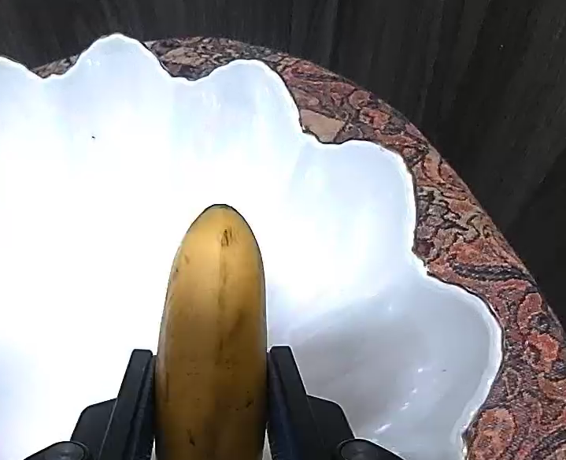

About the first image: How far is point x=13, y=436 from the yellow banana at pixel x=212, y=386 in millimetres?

approximately 119 mm

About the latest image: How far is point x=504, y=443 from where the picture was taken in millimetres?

approximately 171 mm

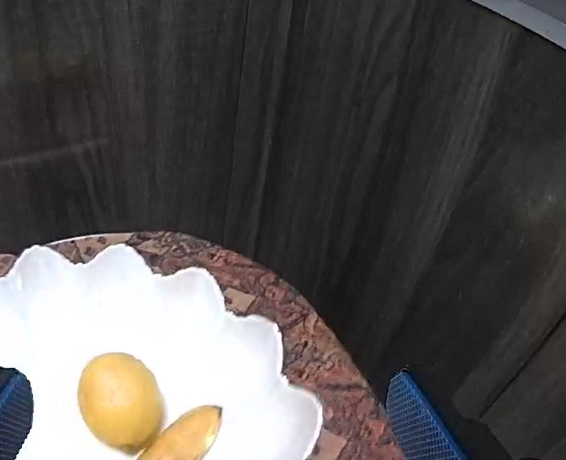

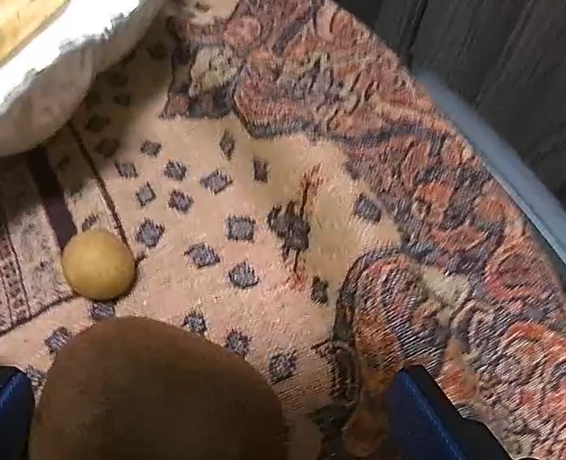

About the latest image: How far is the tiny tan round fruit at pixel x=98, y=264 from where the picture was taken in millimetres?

approximately 138 mm

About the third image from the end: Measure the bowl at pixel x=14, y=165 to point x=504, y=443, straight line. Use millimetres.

approximately 242 mm

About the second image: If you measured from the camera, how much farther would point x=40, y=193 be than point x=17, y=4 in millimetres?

approximately 131 mm

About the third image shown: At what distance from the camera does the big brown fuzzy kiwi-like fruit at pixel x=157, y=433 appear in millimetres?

approximately 90 mm

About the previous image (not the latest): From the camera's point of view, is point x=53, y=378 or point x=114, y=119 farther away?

point x=114, y=119

